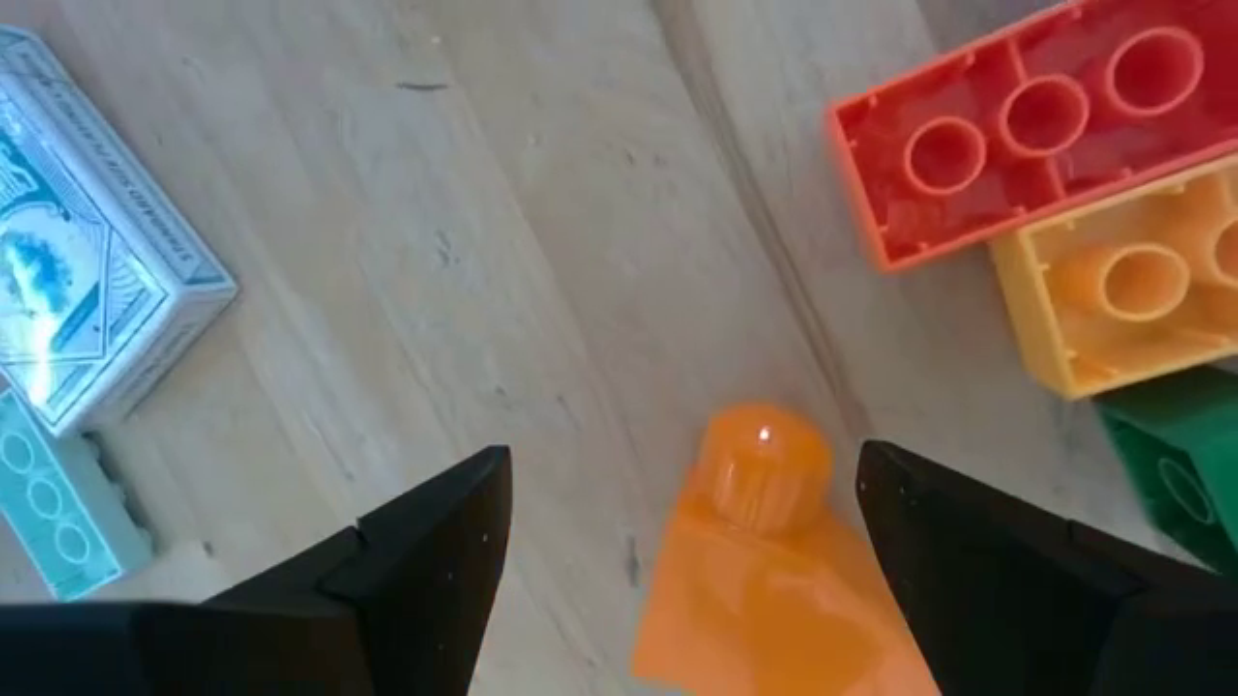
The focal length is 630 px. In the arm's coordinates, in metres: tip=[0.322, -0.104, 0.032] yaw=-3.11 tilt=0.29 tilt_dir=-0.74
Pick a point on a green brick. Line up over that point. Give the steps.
Green brick: pixel (1180, 464)
Going straight down, the gripper lands at: (702, 411)
Gap right in the picture ≈ 0.086 m
Gap up in the picture ≈ -0.002 m
Picture right, in the arm's axes = (cos(yaw), sin(yaw)) = (cos(-3.11), sin(-3.11)) = (-1.000, -0.032)
Picture up, in the arm's axes = (-sin(yaw), cos(yaw)) = (0.032, -1.000)
Move = gap right × picture right + gap up × picture up = 0.086 × (-1.000, -0.032) + (-0.002) × (0.032, -1.000) = (-0.086, -0.001) m
New position = tip + move = (0.322, -0.104) + (-0.086, -0.001) = (0.236, -0.105) m
Distance to move = √((-0.086)² + (-0.001)²) = 0.086 m
Already lined up (within 0.02 m)? 0.086 ≥ 0.02, so no
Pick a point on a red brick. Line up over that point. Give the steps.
Red brick: pixel (1026, 126)
Going straight down, the gripper lands at: (702, 411)
Gap right in the picture ≈ 0.056 m
Gap up in the picture ≈ 0.057 m
Picture right, in the arm's axes = (cos(yaw), sin(yaw)) = (cos(-3.11), sin(-3.11)) = (-1.000, -0.032)
Picture up, in the arm's axes = (-sin(yaw), cos(yaw)) = (0.032, -1.000)
Move = gap right × picture right + gap up × picture up = 0.056 × (-1.000, -0.032) + 0.057 × (0.032, -1.000) = (-0.054, -0.059) m
New position = tip + move = (0.322, -0.104) + (-0.054, -0.059) = (0.268, -0.163) m
Distance to move = √((-0.054)² + (-0.059)²) = 0.080 m
Already lined up (within 0.02 m)? 0.080 ≥ 0.02, so no
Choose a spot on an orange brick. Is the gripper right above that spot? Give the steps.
Orange brick: pixel (765, 551)
Going straight down, the gripper lands at: (702, 411)
Gap right in the picture ≈ 0.015 m
Gap up in the picture ≈ -0.019 m
Picture right, in the arm's axes = (cos(yaw), sin(yaw)) = (cos(-3.11), sin(-3.11)) = (-1.000, -0.032)
Picture up, in the arm's axes = (-sin(yaw), cos(yaw)) = (0.032, -1.000)
Move = gap right × picture right + gap up × picture up = 0.015 × (-1.000, -0.032) + (-0.019) × (0.032, -1.000) = (-0.016, 0.019) m
New position = tip + move = (0.322, -0.104) + (-0.016, 0.019) = (0.306, -0.085) m
Distance to move = √((-0.016)² + 0.019²) = 0.025 m
Lined up (within 0.02 m)? 0.025 ≥ 0.02, so no
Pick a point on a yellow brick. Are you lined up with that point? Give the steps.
Yellow brick: pixel (1132, 290)
Going straight down, the gripper lands at: (702, 411)
Gap right in the picture ≈ 0.075 m
Gap up in the picture ≈ 0.030 m
Picture right, in the arm's axes = (cos(yaw), sin(yaw)) = (cos(-3.11), sin(-3.11)) = (-1.000, -0.032)
Picture up, in the arm's axes = (-sin(yaw), cos(yaw)) = (0.032, -1.000)
Move = gap right × picture right + gap up × picture up = 0.075 × (-1.000, -0.032) + 0.030 × (0.032, -1.000) = (-0.074, -0.032) m
New position = tip + move = (0.322, -0.104) + (-0.074, -0.032) = (0.248, -0.136) m
Distance to move = √((-0.074)² + (-0.032)²) = 0.081 m
Lined up (within 0.02 m)? 0.081 ≥ 0.02, so no
